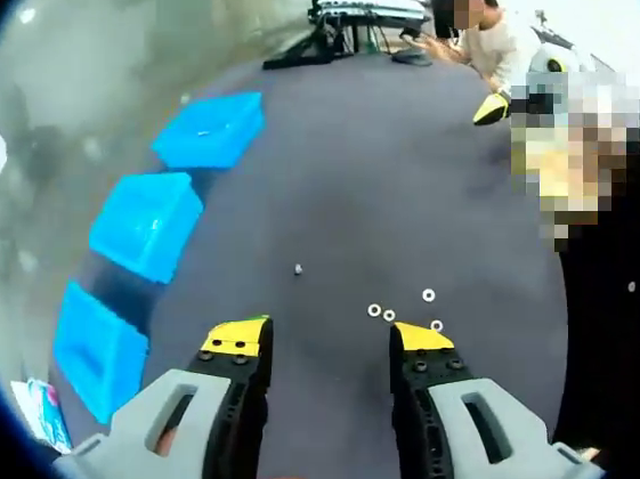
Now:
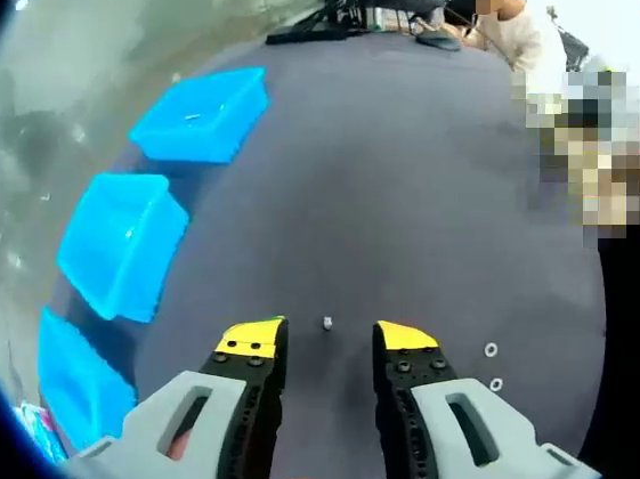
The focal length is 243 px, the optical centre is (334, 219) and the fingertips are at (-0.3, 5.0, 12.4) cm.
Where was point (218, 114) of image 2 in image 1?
[224, 131]
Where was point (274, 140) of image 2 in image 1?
[268, 150]
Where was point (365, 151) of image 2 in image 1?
[350, 160]
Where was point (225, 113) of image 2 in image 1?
[230, 129]
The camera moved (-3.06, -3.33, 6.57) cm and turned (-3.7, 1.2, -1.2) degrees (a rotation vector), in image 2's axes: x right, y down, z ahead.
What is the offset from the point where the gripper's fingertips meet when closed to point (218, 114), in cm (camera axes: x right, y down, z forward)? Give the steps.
Same point in image 1: (224, 131)
Lens distortion: too large to triangulate
Estimated depth ≈ 19.5 cm
Right of the camera ≈ -10.9 cm
Down from the camera ≈ -9.9 cm
From the fingertips = (right, down, depth) − fingertips = (-10.9, -9.9, 19.5) − (-0.3, 5.0, 12.4) = (-10.6, -14.9, 7.1) cm
Would closing now pinch that exact spot? no
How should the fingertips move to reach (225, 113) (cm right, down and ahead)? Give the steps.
Same point in image 1: (230, 129)
Lens distortion: too large to triangulate
Estimated depth ≈ 19.8 cm
Right of the camera ≈ -10.3 cm
Down from the camera ≈ -10.1 cm
From the fingertips = (right, down, depth) − fingertips = (-10.3, -10.1, 19.8) − (-0.3, 5.0, 12.4) = (-10.0, -15.1, 7.4) cm
Would closing now pinch that exact spot? no
